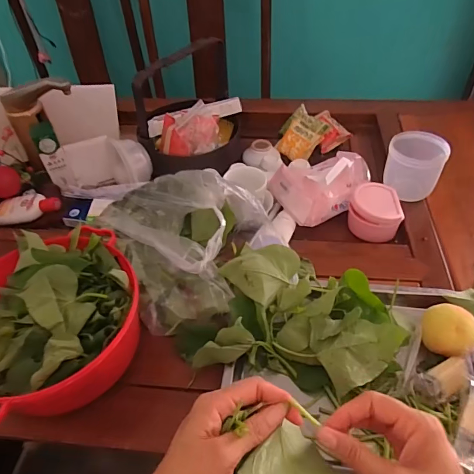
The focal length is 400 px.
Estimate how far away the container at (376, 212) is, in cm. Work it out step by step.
Endpoints: (376, 182), (376, 243)
Real size ≈ 10.1 cm
Apparent size = 243 - 182 = 61 px
Distance from the camera = focal length × real size / apparent size = 400 × 10.1 / 61 = 66.2 cm
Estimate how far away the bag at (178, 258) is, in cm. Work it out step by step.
Endpoints: (140, 310), (282, 242)
Real size ≈ 21.8 cm
Apparent size = √((282 - 140)² + (310 - 242)²) = 157 px
Distance from the camera = focal length × real size / apparent size = 400 × 21.8 / 157 = 55.5 cm
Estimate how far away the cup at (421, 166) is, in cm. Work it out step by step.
Endpoints: (416, 131), (416, 201)
Real size ≈ 11.8 cm
Apparent size = 201 - 131 = 70 px
Distance from the camera = focal length × real size / apparent size = 400 × 11.8 / 70 = 67.4 cm
